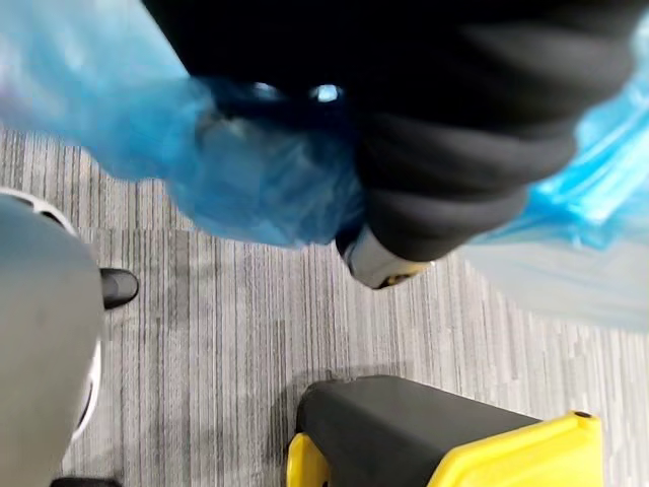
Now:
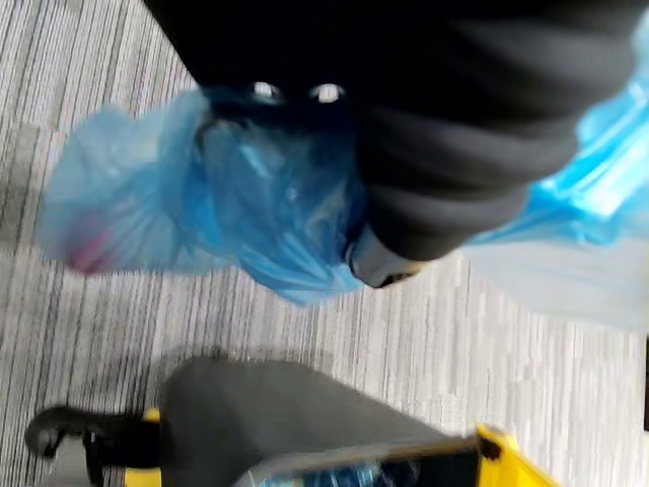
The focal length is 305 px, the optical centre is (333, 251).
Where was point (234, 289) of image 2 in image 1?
[333, 325]
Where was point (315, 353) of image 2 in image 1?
[400, 363]
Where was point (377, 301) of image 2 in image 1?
[441, 313]
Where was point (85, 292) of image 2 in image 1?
[240, 348]
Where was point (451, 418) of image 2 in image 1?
[517, 399]
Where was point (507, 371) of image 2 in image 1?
[559, 351]
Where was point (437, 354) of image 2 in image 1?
[496, 347]
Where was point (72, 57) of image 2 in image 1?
hidden
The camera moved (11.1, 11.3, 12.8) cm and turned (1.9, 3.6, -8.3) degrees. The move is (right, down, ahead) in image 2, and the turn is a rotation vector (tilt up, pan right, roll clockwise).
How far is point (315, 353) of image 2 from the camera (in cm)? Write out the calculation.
In image 1: (400, 363)
Lens distortion: small
Corrected for the turn = (400, 363) rotated by (-1.9, -3.6, 8.3) degrees = (363, 381)
Shift in x = 363 - 315 = 48 px
Pixels from centre = 363 - 333 = 30 px
Depth = (focal length × move right - pixels from centre × move ahead) / shift = (305 × 11.1 - 30 × 12.8) / 48 = (3385.5 - 384) / 48 = 3001.5 / 48 = 62.5 cm
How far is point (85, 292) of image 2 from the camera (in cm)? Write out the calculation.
In image 1: (240, 348)
Lens distortion: small
Corrected for the turn = (240, 348) rotated by (-1.9, -3.6, 8.3) degrees = (203, 345)
Shift in x = 203 - 85 = 118 px
Pixels from centre = 203 - 333 = -130 px
Depth = (focal length × move right - pixels from centre × move ahead) / shift = (305 × 11.1 - (-130) × 12.8) / 118 = (3385.5 - (-1664)) / 118 = 5049.5 / 118 = 42.8 cm
